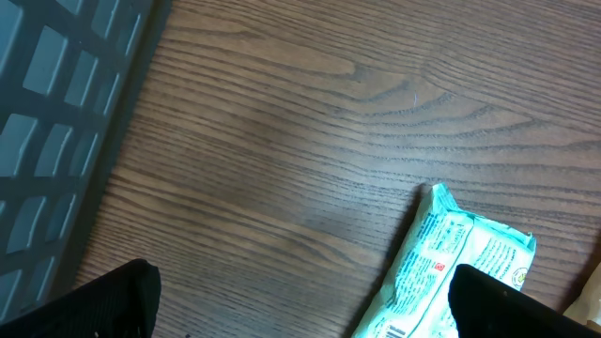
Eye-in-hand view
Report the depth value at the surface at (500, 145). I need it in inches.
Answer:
~8 inches
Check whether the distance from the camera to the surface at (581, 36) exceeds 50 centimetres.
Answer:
nope
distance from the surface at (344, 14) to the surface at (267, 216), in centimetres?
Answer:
~16 centimetres
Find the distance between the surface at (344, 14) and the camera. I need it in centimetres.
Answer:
~22 centimetres
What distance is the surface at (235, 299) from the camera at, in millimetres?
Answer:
~210 millimetres
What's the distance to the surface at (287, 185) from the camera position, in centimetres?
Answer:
~21 centimetres
